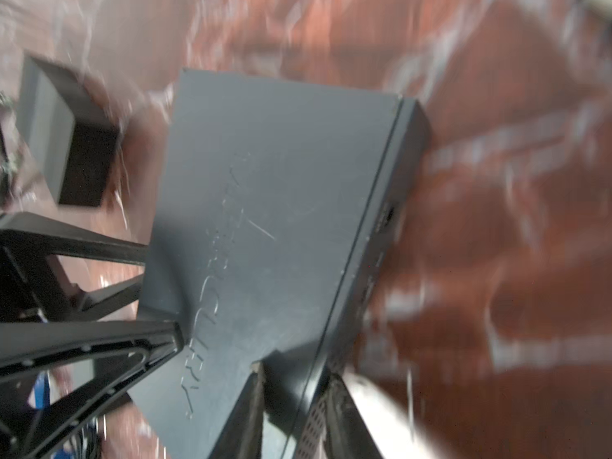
What is the distance between the spot at pixel (148, 112) and the spot at pixel (409, 1), measured point to point?
[A] 25.2 cm
[B] 16.0 cm
=> [B]
What is the distance between the spot at pixel (511, 182) and the spot at pixel (99, 203), measured point to point?
[A] 25.8 cm
[B] 16.6 cm
=> [A]
What is the distance between the spot at pixel (479, 208) and the spot at pixel (352, 127), measured point to point?
[A] 4.4 cm
[B] 2.6 cm
=> [A]
Depth reading at the spot at pixel (99, 203)?
[A] 21.3 cm
[B] 11.3 cm
[C] 6.0 cm
[D] 40.1 cm
=> [A]
the depth at the spot at pixel (148, 112)?
[A] 33.4 cm
[B] 9.3 cm
[C] 17.6 cm
=> [C]
Range to the spot at pixel (511, 182)?
[A] 24.2 cm
[B] 4.6 cm
[C] 14.0 cm
[D] 8.1 cm
=> [D]
